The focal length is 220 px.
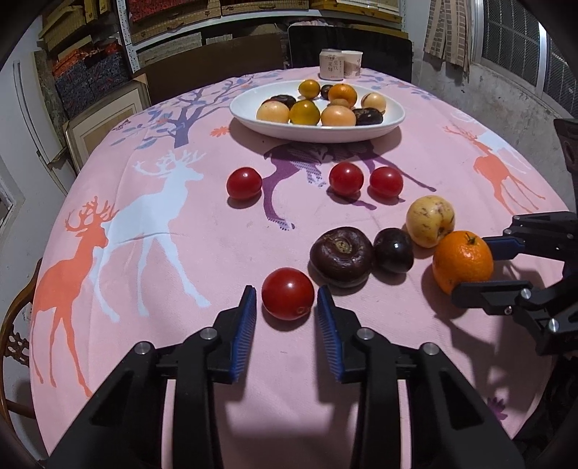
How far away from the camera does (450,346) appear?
10.2cm

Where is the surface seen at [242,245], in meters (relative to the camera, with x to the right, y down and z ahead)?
(-0.033, 0.006, 0.166)

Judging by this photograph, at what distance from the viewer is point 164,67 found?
0.845 m

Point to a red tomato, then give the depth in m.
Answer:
[288, 293], 0.113 m

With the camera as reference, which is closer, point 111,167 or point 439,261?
point 439,261

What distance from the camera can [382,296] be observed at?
134mm

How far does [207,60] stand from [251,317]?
140.5 centimetres

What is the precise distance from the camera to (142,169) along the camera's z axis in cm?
24.5

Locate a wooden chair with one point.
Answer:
[17, 348]

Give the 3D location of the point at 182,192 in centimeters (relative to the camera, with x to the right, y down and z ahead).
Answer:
(-10.8, -4.7, 21.1)

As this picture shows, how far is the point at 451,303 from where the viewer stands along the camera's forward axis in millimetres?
121

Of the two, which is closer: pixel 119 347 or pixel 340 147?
pixel 119 347

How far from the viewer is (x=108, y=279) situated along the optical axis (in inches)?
5.83

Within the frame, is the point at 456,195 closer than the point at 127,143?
Yes

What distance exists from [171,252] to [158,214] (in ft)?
0.182

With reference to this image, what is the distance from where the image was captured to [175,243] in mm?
167

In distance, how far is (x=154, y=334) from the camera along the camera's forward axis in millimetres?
120

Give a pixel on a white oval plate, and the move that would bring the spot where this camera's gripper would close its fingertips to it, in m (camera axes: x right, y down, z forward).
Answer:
(253, 121), offset (-0.036, -0.163, 0.090)

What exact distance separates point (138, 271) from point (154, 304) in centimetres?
3.8

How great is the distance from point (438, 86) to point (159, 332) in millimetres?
1972
